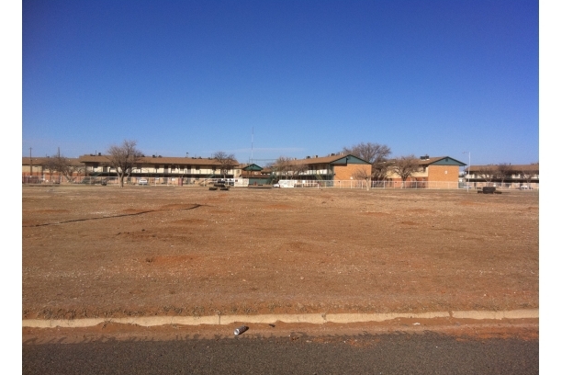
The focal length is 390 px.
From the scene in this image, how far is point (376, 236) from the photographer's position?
14.5 metres

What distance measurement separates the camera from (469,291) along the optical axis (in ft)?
24.2

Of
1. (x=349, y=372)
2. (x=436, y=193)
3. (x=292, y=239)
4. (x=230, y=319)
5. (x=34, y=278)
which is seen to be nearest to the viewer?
(x=349, y=372)

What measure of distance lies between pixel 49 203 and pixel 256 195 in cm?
2408

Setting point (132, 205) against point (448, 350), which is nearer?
point (448, 350)

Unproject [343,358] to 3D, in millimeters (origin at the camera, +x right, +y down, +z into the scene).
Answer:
(746, 2032, 4638)

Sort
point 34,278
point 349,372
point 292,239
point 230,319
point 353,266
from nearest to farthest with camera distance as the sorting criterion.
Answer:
point 349,372 < point 230,319 < point 34,278 < point 353,266 < point 292,239

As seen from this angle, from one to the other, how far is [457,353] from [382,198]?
41538 mm

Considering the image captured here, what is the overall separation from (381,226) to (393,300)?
11.4 meters

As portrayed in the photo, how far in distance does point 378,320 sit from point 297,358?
187 centimetres

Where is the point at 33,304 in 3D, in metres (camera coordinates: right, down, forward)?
(-3.92, 1.86, 6.20)

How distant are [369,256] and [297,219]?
10251 millimetres

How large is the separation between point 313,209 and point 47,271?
20.5m

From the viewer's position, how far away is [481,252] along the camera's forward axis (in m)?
11.5

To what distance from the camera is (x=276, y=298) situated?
670cm

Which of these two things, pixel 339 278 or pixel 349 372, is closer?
pixel 349 372

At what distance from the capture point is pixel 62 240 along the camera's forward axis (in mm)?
12720

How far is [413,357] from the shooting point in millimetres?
4693

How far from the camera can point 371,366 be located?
14.6 feet

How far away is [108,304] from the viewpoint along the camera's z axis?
6287 millimetres

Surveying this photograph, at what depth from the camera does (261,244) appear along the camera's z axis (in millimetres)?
12235

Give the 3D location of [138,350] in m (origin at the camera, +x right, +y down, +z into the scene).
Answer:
(-1.76, 2.01, 4.82)

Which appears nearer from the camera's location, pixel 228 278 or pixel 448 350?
pixel 448 350
